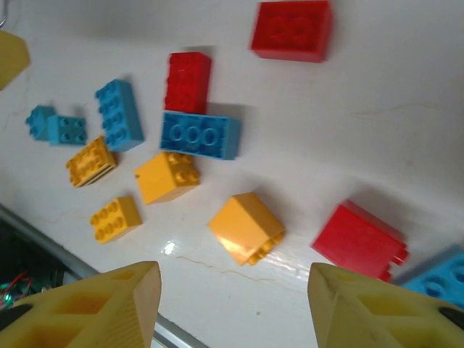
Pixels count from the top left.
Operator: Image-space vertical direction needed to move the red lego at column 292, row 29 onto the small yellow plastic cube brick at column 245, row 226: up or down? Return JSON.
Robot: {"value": "down"}
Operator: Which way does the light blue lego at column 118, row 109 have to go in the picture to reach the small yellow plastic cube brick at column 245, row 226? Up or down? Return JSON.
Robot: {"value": "down"}
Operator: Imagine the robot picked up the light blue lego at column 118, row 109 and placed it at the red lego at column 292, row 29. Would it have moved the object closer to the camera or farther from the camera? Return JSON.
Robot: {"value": "closer"}
